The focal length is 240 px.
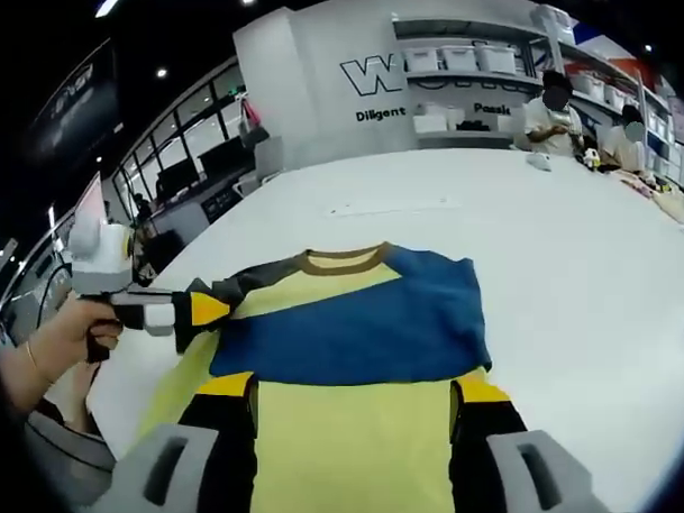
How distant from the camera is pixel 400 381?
0.172 metres

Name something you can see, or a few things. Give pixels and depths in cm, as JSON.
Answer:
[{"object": "shirt", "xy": [353, 328], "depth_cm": 23.2}]

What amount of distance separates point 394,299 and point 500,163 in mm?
675

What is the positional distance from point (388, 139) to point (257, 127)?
1434mm

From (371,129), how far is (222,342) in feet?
3.481

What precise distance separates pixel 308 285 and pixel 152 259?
110.80 inches

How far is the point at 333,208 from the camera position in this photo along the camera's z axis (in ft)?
1.726

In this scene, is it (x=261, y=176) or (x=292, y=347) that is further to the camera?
(x=261, y=176)

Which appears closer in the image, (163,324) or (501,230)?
(163,324)

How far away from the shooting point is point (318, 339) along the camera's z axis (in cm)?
23.0

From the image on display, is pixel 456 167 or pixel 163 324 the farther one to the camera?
pixel 456 167

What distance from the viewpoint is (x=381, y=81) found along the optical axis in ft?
6.577

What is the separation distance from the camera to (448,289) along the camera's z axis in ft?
0.767

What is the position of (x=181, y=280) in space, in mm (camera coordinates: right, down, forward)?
(-362, 47, 444)

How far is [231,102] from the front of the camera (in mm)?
2763

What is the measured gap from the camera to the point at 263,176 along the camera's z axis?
218.1 centimetres

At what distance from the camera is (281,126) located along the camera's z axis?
2.288 metres

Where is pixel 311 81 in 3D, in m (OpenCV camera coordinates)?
(-0.345, -1.932, 2.069)
